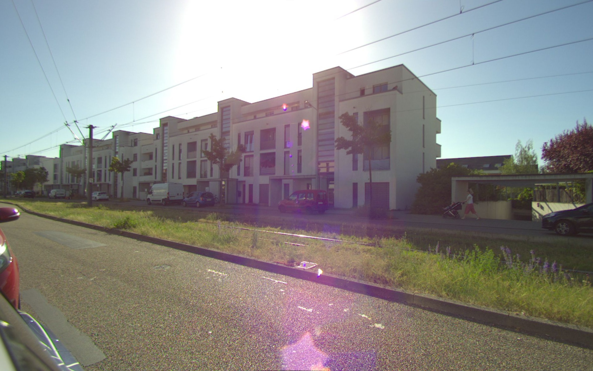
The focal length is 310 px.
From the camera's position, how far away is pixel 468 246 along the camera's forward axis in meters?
8.79

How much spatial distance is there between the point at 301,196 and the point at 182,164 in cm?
2961

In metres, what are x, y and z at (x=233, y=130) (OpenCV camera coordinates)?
(-7.35, -6.63, 38.92)

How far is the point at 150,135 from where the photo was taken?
198 ft

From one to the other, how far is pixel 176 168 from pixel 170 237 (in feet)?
137

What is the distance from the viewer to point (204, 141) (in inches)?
1690

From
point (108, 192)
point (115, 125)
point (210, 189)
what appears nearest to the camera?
point (115, 125)

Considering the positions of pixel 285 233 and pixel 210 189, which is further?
pixel 210 189

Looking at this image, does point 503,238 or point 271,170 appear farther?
point 271,170

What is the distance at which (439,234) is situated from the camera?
37.2 feet

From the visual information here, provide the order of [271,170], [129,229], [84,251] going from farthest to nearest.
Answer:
[271,170] → [129,229] → [84,251]

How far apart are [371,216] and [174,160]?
124 feet

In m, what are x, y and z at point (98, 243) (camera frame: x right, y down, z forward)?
(-5.41, 1.61, 8.62)

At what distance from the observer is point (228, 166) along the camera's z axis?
2903 centimetres

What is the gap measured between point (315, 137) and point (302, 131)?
1805 mm

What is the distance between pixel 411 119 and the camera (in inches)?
1120

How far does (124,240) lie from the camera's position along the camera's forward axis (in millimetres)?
8861

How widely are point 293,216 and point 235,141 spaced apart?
21058 mm

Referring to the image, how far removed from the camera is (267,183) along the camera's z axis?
34840mm

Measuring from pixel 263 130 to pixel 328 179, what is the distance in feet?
38.3

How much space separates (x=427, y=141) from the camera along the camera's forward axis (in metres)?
32.3

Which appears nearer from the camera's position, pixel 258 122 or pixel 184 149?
pixel 258 122

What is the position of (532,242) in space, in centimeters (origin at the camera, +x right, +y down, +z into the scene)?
(754, 177, 968)
